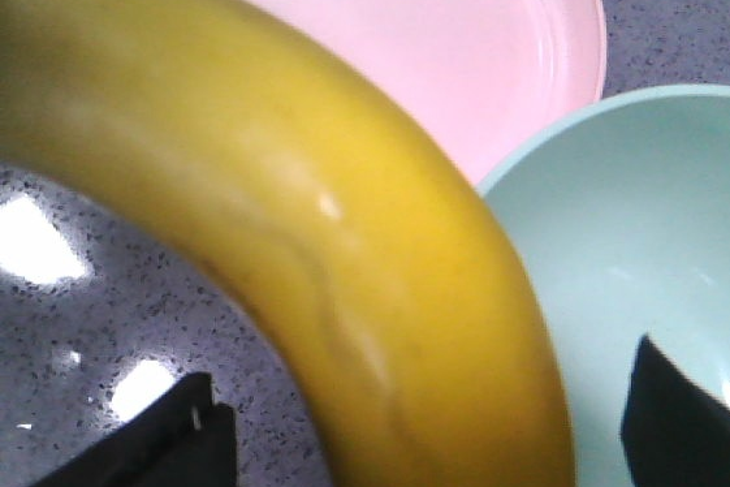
**Question:** For the fingertips, which is closer: the banana or the plate at (666, 214)?
**Answer:** the banana

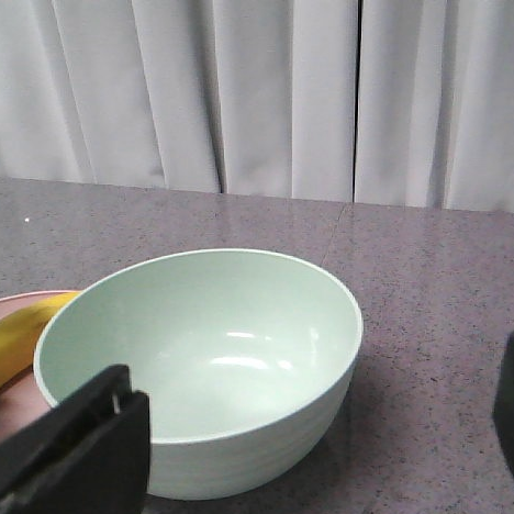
**Question:** For the fingertips, which is closer: the banana or the bowl at (238, 339)?
**Answer:** the bowl

